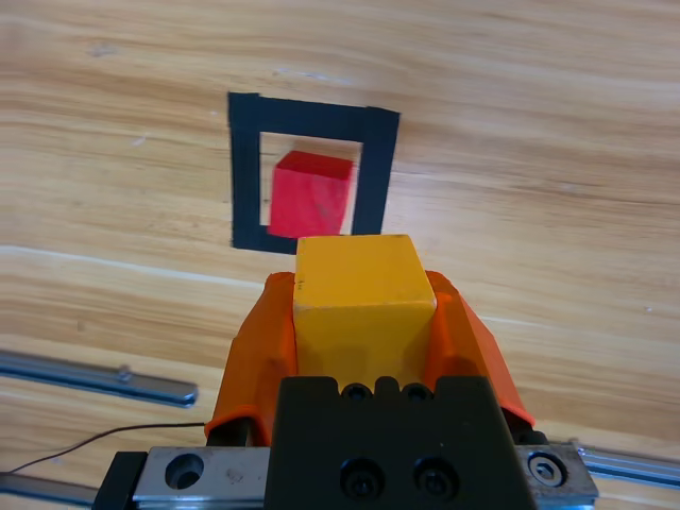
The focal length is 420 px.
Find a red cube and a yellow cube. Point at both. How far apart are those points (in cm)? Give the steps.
Red cube: pixel (309, 193), depth ≈ 22.6 cm
Yellow cube: pixel (361, 299), depth ≈ 11.6 cm
Offset in the image plane ≈ 5.3 cm
Depth offset = 22.6 − 11.6 = 11.0 cm
Total distance = √(offset in the image plane² + depth offset²) = √(5.3² + 11.0²) = 12.2 cm
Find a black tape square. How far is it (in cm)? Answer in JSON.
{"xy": [245, 171], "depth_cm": 26.7}
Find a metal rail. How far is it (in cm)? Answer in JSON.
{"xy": [97, 376], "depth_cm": 36.2}
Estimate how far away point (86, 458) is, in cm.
43.9
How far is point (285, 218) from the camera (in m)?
0.23
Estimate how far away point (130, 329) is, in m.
0.34
